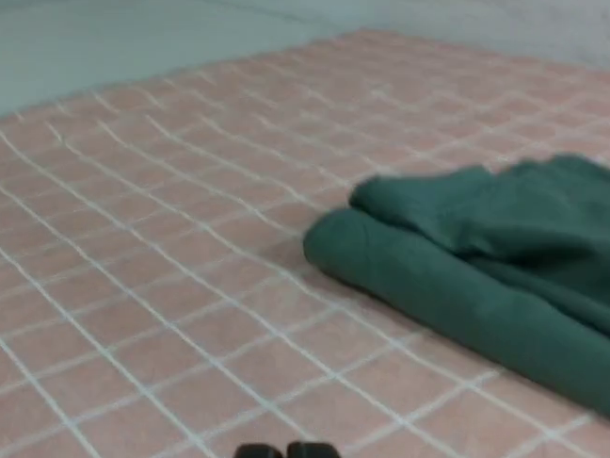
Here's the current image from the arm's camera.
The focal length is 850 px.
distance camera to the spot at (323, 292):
49.9 cm
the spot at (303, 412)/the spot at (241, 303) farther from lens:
the spot at (241, 303)
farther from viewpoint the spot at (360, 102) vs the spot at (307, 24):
the spot at (307, 24)
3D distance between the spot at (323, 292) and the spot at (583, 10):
52.9 cm
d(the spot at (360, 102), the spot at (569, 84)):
20.1 cm
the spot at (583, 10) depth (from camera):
88.2 cm
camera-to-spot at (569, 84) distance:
84.5 cm
